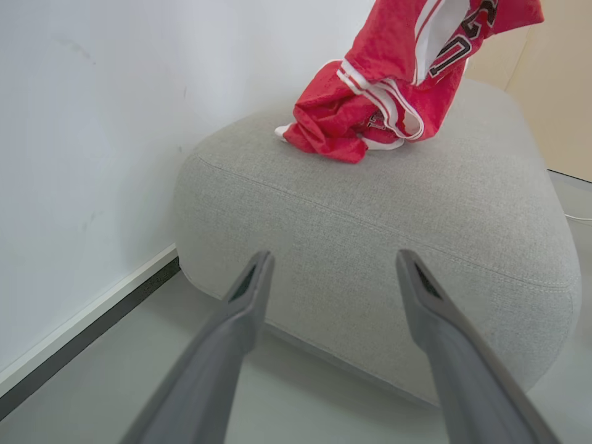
### Tell which is farther away: the red jersey at (426,37) or the spot at pixel (369,175). Answer in JSON.
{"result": "spot at pixel (369,175)"}

### Straight-line distance, the seat at (395,203) to the spot at pixel (369,175) in centimetres? Answer in JSON.
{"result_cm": 5.4}

### Does the gap between the lens and the seat at (395,203) exceed 20 centimeters? Answer in JSON.
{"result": true}

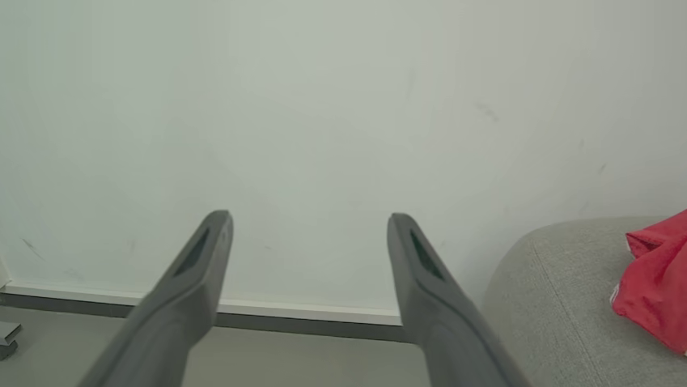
### Tell which is farther away: the grey seat at (567,329) or the spot at pixel (455,36). Answer in JSON.
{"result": "spot at pixel (455,36)"}

### Straight-line distance, the grey seat at (567,329) to the spot at pixel (455,36) in centimetres? Answer in JSON.
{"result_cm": 37.3}

### Does the gap between the lens and the spot at pixel (465,311) exceed 15 centimeters? Answer in JSON.
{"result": false}

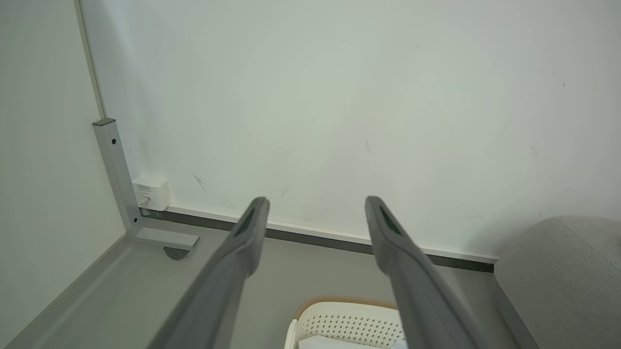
### Tell which is farther away: the spot at pixel (531,180) or the cream basket at (350,320). Answer in JSON.
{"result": "spot at pixel (531,180)"}

### Straight-line distance, the grey seat at (558,271) to the cream basket at (350,320) in centimetres? Answer in JSON.
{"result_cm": 45.7}

### Does the gap between the lens and the grey seat at (558,271) exceed 100 centimeters? Answer in JSON.
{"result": false}

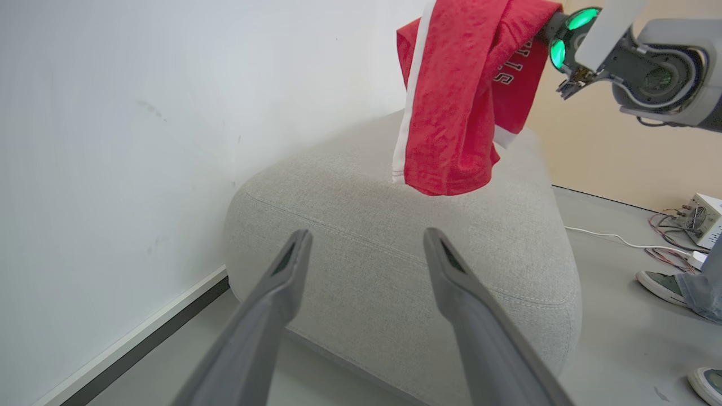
### Tell which is farther away: the spot at pixel (65,310) or the held red garment at (451,113). Answer in JSON.
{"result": "spot at pixel (65,310)"}

### Straight-line distance, the seat at (395,271) to the held red garment at (451,113) in centimetres? Answer in JSON.
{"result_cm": 20.2}

### Does the gap between the lens and the seat at (395,271) exceed 70 centimeters? Answer in JSON.
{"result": false}

